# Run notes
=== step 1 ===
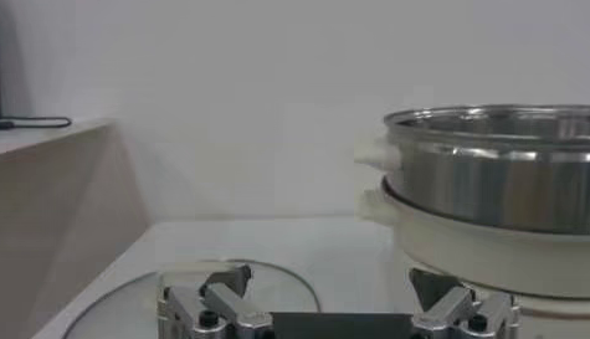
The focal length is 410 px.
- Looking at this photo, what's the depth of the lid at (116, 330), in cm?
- 47.2 cm
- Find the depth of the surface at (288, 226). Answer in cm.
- 74.6 cm
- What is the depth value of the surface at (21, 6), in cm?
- 76.1 cm
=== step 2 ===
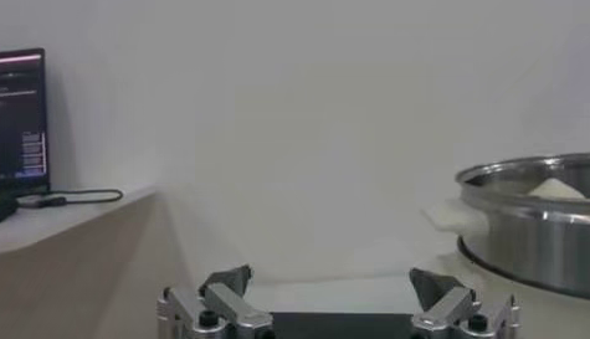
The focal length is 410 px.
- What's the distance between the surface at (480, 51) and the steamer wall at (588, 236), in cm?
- 48.2 cm
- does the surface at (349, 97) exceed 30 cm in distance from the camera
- yes
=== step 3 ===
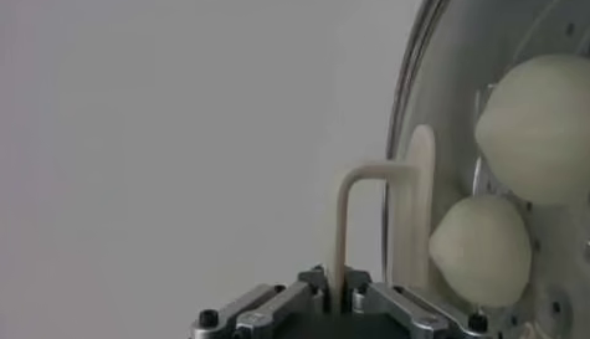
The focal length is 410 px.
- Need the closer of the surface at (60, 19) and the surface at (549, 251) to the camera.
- the surface at (549, 251)
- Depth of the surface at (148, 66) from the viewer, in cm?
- 51.1 cm
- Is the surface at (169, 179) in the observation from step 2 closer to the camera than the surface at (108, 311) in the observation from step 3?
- no
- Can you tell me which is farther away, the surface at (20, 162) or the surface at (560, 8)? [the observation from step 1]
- the surface at (20, 162)
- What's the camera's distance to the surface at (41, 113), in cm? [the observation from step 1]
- 79.7 cm
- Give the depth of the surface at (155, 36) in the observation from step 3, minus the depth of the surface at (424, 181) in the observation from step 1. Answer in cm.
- 14.7 cm
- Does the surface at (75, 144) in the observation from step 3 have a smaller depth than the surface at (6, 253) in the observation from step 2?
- yes
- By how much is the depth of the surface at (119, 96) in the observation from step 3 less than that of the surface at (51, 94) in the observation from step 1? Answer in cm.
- 27.6 cm
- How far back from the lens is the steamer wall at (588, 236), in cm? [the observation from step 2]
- 28.0 cm
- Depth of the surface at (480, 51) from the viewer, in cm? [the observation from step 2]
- 67.9 cm
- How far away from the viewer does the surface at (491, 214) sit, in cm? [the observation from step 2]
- 34.7 cm
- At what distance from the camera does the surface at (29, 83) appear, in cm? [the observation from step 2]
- 76.7 cm
